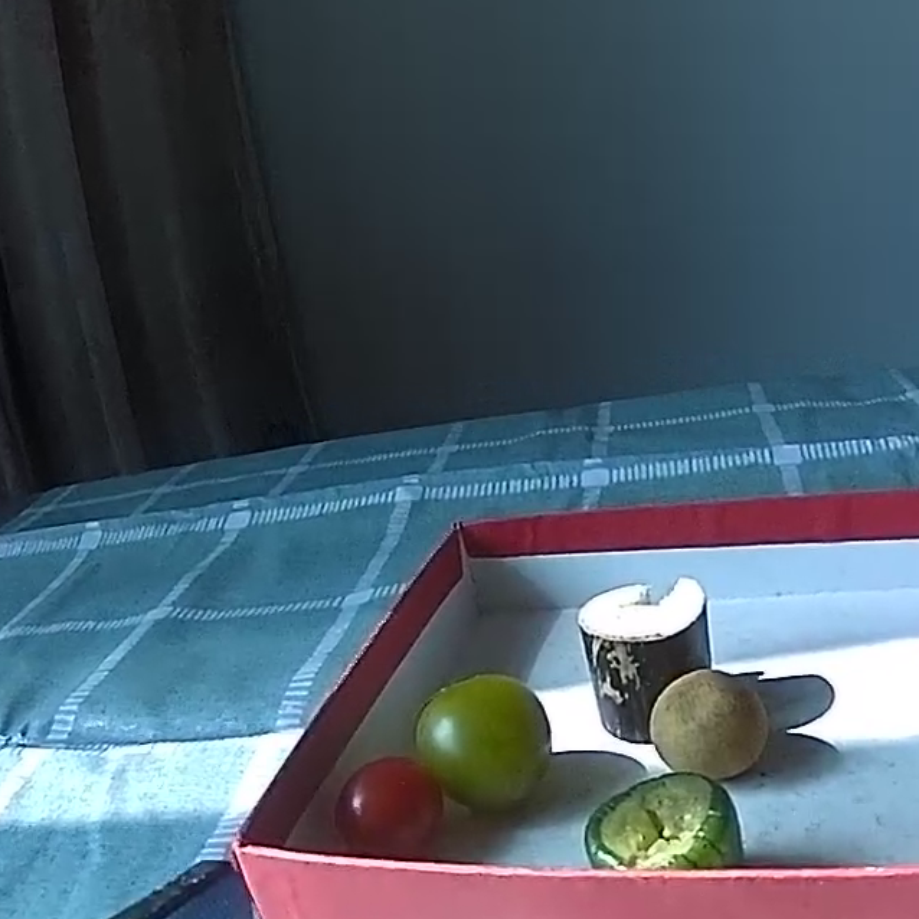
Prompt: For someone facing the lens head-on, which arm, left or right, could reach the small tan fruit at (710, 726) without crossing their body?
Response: left

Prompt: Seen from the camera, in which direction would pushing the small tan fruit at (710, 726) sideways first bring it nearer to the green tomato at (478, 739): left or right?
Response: left

